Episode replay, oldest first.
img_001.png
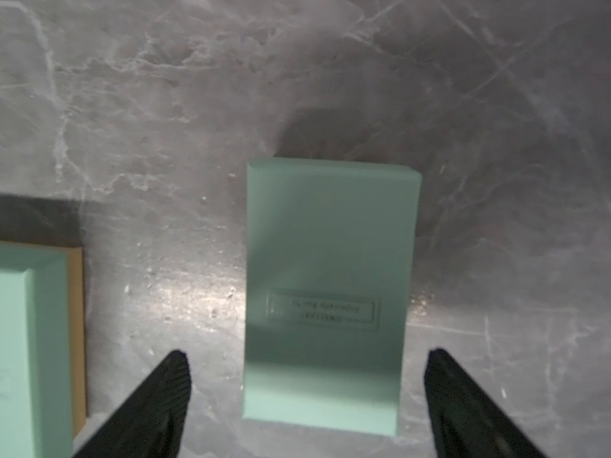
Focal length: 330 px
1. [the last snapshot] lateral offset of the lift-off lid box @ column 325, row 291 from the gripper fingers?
8 millimetres to the right
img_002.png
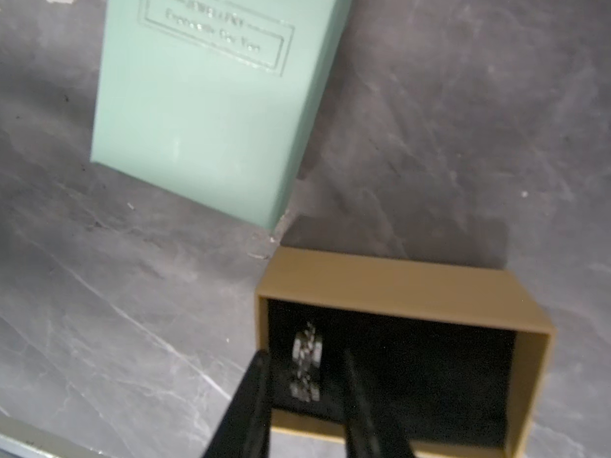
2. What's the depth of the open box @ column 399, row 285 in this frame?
about 96 millimetres
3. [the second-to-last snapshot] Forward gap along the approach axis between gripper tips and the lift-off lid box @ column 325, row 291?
about 12 millimetres
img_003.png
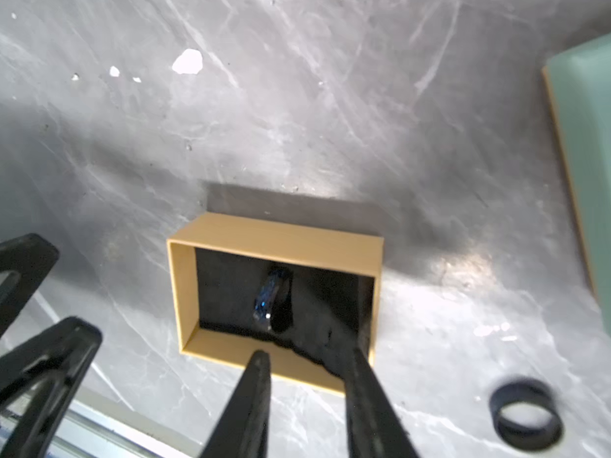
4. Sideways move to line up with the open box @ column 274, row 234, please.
10 millimetres to the left
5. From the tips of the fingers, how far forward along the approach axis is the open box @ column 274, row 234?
about 43 millimetres
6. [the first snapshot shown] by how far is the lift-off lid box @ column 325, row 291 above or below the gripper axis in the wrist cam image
16 millimetres up
